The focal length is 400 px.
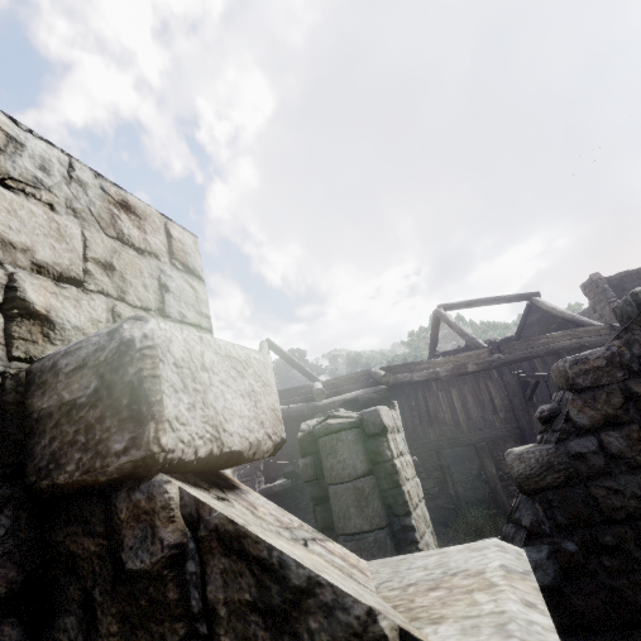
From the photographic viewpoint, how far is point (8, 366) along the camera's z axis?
3.92 feet

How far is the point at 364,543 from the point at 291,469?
23.7ft

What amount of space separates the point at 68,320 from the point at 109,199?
2.39 feet

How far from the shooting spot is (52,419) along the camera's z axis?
1150 millimetres

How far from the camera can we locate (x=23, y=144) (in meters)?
1.52

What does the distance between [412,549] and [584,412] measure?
2.63 m

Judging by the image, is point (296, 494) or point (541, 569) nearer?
point (541, 569)

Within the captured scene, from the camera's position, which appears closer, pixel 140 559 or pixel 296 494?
pixel 140 559

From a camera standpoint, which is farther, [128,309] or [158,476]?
[128,309]

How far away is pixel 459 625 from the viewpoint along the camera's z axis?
87 centimetres

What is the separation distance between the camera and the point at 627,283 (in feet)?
86.9

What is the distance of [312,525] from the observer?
46.6 ft

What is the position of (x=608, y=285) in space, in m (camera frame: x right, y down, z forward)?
(18.25, -2.26, 26.66)

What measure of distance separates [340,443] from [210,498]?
441cm

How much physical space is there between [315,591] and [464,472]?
2268 cm

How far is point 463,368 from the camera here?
15.8 meters

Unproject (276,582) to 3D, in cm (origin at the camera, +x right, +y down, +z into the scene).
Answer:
(-10, 57, 89)

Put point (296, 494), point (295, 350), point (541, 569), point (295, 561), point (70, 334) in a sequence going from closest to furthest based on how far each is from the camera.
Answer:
point (295, 561), point (70, 334), point (541, 569), point (296, 494), point (295, 350)

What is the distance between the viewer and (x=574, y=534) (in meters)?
4.76

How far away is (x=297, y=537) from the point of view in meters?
1.31

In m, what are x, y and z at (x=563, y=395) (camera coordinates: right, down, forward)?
(3.10, 0.96, 5.38)

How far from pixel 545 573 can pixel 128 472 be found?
5.35 m

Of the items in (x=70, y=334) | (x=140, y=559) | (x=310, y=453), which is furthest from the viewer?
(x=310, y=453)
